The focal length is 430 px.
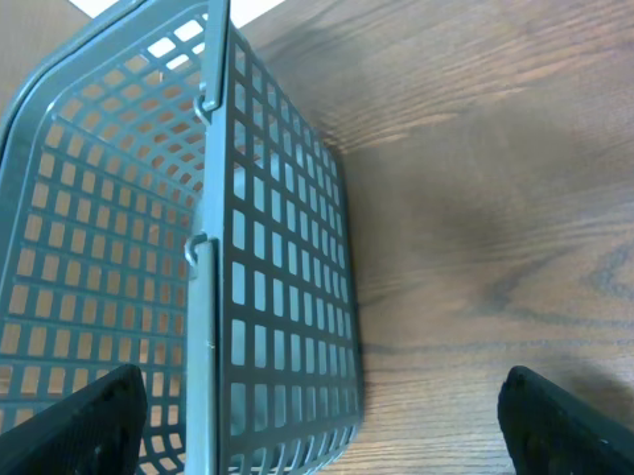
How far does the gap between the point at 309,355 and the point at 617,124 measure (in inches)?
13.99

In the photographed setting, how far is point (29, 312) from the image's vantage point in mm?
378

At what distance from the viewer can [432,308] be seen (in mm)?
434

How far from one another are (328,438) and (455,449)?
0.143 m

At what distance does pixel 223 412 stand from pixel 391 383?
27.5 centimetres

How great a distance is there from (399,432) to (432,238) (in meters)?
0.198

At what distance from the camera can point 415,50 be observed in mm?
541

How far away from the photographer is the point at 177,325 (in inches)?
21.31

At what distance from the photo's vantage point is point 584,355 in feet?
1.174

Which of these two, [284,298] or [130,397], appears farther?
[284,298]

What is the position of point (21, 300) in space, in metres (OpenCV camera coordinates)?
(-0.270, 0.057, 0.389)

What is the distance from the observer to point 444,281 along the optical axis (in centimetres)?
43.6

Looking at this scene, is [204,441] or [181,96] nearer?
[204,441]

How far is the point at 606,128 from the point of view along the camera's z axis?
1.314 feet

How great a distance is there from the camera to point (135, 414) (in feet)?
0.309

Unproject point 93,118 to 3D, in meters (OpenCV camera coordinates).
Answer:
(-0.252, -0.134, 0.480)

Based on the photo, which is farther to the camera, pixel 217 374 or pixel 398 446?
pixel 398 446
